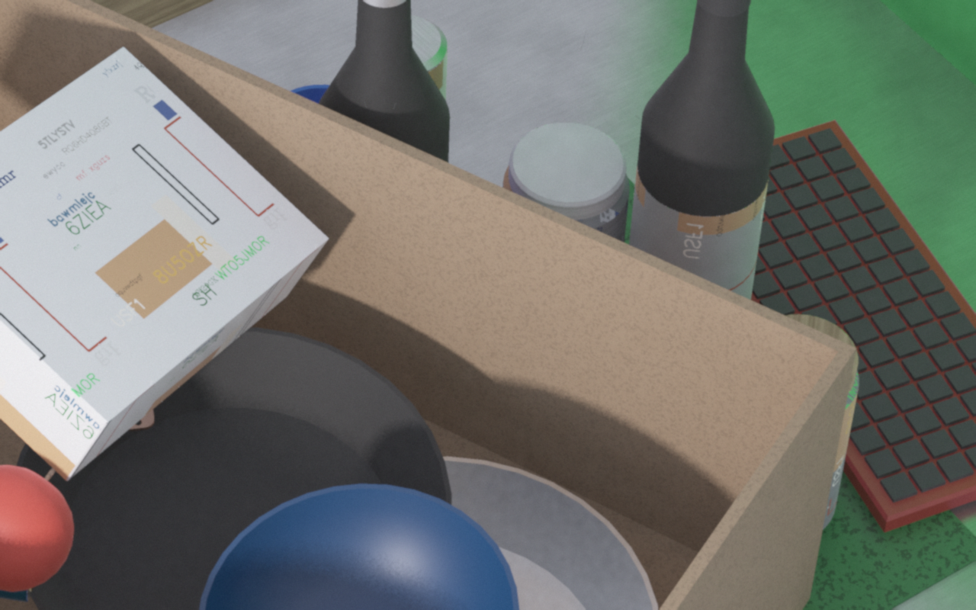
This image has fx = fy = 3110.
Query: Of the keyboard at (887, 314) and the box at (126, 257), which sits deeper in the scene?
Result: The keyboard.
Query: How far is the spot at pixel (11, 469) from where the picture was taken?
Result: ~1.60 m.
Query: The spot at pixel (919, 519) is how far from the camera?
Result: ~1.81 m.
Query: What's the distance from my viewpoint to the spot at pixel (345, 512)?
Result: ~1.64 m.
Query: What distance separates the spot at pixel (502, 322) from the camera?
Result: ~1.75 m.
